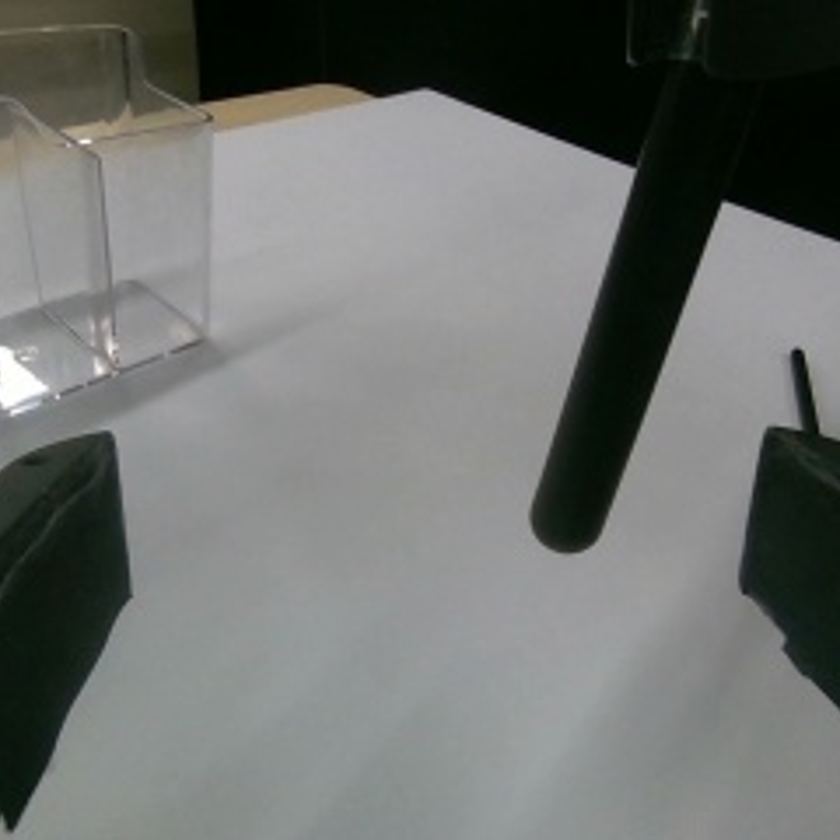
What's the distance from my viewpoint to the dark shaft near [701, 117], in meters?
Roughly 0.088 meters.

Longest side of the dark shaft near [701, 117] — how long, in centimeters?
It's 6.6 centimeters long.

